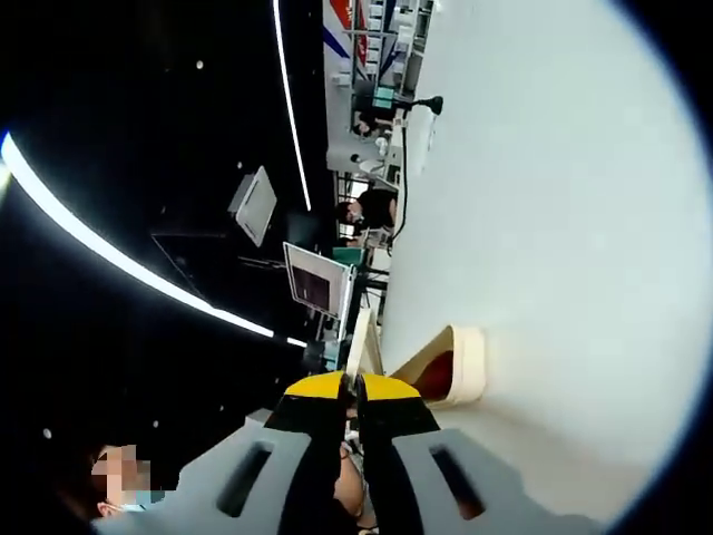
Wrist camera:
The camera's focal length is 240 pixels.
In camera coordinates, the spot at pixel (403, 328) has a depth of 38 cm.
Of the spot at pixel (244, 174) and the spot at pixel (333, 71), the shallower in depth is the spot at pixel (244, 174).
Relative to the spot at pixel (294, 278), the spot at pixel (254, 333) is further back by 322 cm.
The spot at pixel (418, 94) has a depth from the camera of 63 cm.
